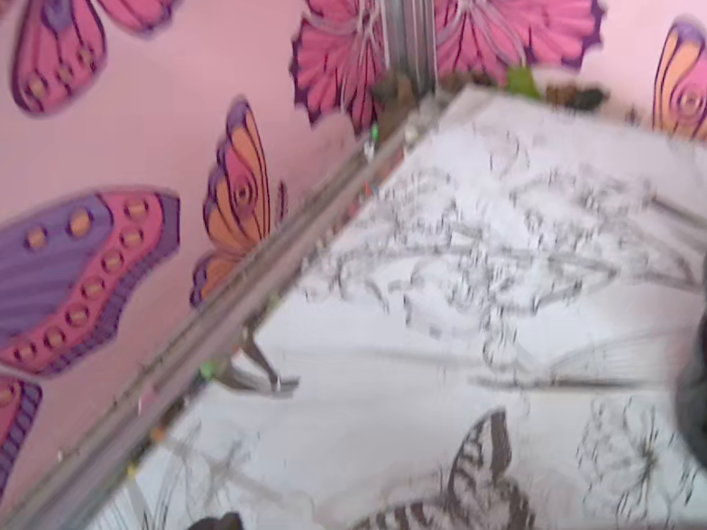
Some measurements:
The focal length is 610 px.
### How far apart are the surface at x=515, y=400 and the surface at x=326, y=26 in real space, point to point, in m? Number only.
0.291

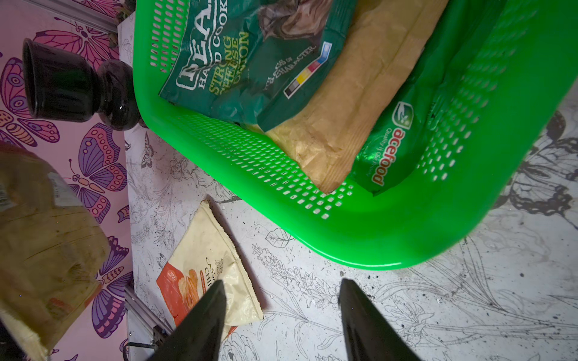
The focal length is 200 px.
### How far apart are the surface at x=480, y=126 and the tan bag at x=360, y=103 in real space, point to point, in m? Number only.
0.073

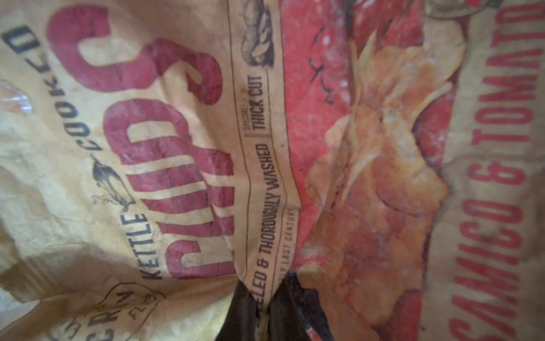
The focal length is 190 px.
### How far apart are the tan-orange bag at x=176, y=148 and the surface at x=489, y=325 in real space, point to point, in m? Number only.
0.133

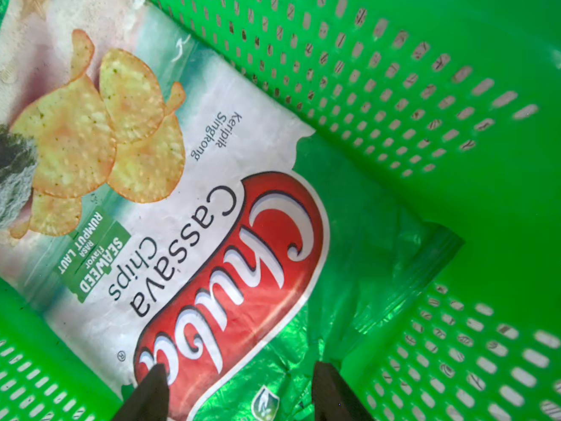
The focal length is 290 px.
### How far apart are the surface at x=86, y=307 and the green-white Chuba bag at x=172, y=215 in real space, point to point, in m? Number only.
0.072

